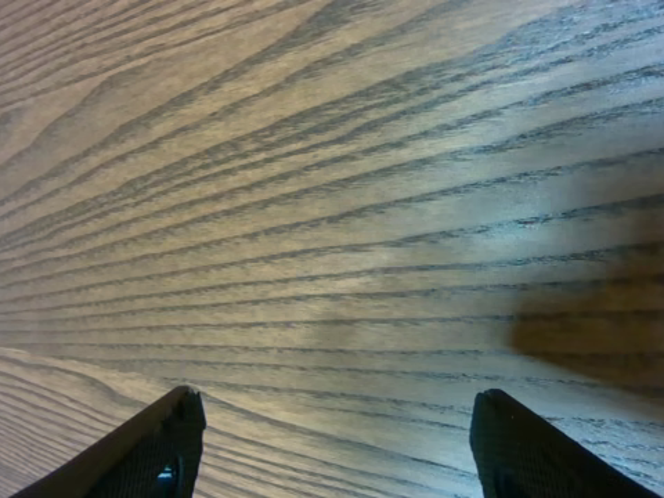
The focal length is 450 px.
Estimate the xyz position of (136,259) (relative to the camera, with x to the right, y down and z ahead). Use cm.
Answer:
(-7.8, 0.4, 17.8)

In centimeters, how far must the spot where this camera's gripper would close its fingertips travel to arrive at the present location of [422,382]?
3.9

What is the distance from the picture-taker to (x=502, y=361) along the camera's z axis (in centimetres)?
11.3

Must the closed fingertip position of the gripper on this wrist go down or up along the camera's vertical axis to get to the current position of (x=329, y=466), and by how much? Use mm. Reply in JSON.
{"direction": "down", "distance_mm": 36}

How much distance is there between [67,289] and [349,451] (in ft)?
0.491

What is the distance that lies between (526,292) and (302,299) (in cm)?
6.6

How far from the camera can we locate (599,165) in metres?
0.097

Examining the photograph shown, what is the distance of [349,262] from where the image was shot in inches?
5.17

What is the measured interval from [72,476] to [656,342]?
11.2cm

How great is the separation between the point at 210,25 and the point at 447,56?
8.0 centimetres

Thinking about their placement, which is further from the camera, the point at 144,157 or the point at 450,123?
the point at 144,157

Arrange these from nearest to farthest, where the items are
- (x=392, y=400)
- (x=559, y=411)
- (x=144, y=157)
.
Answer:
1. (x=559, y=411)
2. (x=392, y=400)
3. (x=144, y=157)

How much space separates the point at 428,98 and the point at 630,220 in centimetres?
5.4

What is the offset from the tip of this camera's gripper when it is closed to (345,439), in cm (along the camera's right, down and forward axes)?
(0.3, 2.5, 4.5)

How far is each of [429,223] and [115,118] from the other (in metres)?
0.131

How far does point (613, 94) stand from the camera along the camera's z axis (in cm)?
9.4

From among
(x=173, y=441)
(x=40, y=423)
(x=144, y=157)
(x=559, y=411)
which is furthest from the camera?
(x=40, y=423)

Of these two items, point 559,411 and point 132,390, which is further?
point 132,390

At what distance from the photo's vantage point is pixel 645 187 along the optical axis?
9.4cm

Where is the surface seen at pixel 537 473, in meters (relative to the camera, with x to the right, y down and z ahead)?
(0.031, 0.034, 0.066)

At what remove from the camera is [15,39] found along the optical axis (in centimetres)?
20.0

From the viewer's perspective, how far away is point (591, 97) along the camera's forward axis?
96 mm

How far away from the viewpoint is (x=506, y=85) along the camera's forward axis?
0.343 ft

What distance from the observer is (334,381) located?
5.49 inches

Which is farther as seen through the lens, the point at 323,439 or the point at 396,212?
the point at 323,439

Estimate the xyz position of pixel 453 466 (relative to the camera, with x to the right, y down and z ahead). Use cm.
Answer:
(3.4, 6.0, 12.4)

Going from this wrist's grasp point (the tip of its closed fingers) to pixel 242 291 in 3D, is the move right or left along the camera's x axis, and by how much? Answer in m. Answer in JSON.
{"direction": "left", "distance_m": 0.031}
